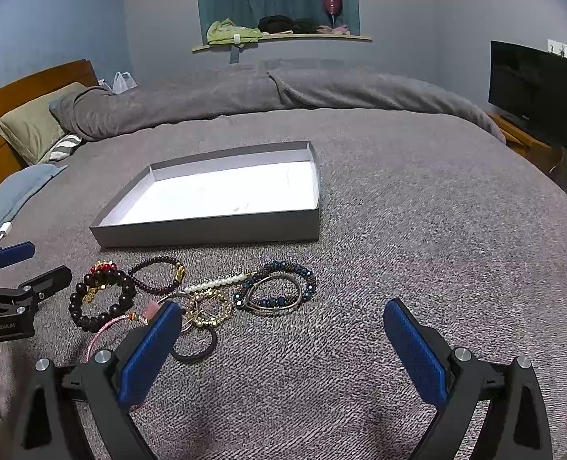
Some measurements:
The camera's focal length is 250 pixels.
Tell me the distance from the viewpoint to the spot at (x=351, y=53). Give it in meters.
1.807 m
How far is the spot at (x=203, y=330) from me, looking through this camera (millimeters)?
175 mm
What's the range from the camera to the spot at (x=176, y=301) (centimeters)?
20.4 cm
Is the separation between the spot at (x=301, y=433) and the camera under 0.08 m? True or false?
False
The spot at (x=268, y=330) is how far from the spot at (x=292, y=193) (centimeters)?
19.4 cm
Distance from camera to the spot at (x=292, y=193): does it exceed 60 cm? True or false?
False
